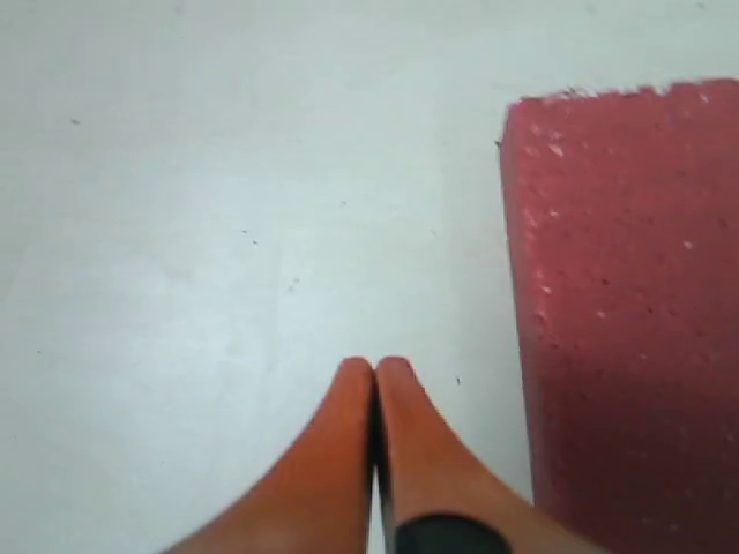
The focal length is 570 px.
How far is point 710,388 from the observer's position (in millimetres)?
157

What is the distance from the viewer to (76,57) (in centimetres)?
26.0

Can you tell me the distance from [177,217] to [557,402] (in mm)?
168

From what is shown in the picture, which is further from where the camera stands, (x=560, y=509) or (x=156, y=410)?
(x=156, y=410)

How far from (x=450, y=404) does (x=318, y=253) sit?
80 mm

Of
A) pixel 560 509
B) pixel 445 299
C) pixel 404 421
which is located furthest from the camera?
pixel 445 299

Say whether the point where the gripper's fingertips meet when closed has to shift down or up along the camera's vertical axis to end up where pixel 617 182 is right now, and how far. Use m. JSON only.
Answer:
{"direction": "up", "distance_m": 0.052}

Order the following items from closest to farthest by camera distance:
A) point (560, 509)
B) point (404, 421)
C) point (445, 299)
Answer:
1. point (404, 421)
2. point (560, 509)
3. point (445, 299)

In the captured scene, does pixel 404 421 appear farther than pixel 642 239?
No

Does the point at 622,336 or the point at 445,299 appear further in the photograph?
the point at 445,299

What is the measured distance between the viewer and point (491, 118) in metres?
0.235

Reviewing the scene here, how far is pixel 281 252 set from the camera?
0.778 feet

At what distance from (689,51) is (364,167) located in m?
0.138

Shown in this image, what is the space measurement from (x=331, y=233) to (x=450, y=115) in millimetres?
70

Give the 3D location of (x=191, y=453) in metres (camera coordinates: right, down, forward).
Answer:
(-0.070, 0.081, 0.229)

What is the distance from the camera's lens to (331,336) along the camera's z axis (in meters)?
0.230

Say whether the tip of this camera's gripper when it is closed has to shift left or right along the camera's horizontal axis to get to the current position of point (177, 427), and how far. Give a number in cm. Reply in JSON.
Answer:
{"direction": "left", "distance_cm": 7.8}

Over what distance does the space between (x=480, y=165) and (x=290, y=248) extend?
0.281 ft

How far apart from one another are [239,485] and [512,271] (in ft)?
0.444

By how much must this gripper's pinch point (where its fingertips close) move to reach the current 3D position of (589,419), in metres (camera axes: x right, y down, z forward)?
(0.060, 0.015, 0.040)

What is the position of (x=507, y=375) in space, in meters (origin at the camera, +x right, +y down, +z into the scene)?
(0.054, 0.048, 0.220)

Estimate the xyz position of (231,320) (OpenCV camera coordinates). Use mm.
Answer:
(-56, 28, 235)

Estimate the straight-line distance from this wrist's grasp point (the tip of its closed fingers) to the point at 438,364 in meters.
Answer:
0.108

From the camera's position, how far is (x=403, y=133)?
238 millimetres

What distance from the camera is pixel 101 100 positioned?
0.256 meters

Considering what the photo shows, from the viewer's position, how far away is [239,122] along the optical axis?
9.73 inches

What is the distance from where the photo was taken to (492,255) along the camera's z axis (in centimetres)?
22.7
